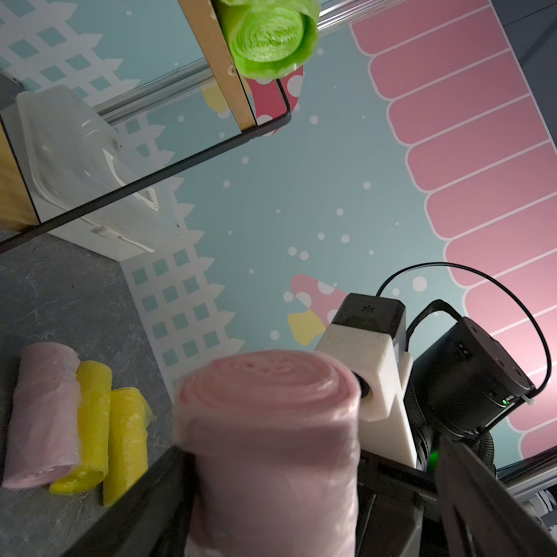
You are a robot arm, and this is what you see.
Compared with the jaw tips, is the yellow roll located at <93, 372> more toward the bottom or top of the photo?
top
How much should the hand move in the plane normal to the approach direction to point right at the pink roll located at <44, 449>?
252mm to the left and 184mm down
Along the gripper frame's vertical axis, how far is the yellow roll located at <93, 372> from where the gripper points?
188mm down
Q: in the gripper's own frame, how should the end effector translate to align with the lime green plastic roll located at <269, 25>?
21mm to the left and 122mm up
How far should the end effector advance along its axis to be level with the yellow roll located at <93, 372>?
251mm
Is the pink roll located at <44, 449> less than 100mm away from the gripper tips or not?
no
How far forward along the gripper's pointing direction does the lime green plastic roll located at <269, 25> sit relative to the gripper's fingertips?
144mm
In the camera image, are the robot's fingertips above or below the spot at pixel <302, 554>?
above
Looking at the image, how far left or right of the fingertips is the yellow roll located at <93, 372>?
268mm to the left
